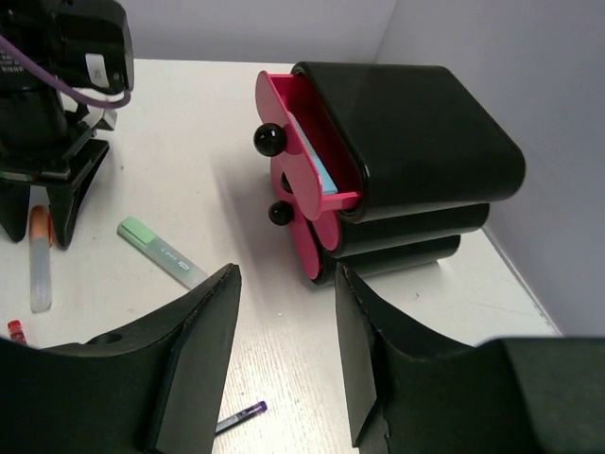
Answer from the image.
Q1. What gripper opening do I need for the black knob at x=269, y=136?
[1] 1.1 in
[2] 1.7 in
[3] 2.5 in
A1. [1]

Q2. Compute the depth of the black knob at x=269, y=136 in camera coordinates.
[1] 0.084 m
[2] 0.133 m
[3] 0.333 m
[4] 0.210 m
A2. [3]

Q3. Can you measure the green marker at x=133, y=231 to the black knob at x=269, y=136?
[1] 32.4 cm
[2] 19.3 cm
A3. [2]

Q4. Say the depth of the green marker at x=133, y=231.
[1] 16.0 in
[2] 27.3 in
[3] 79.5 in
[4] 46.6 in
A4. [1]

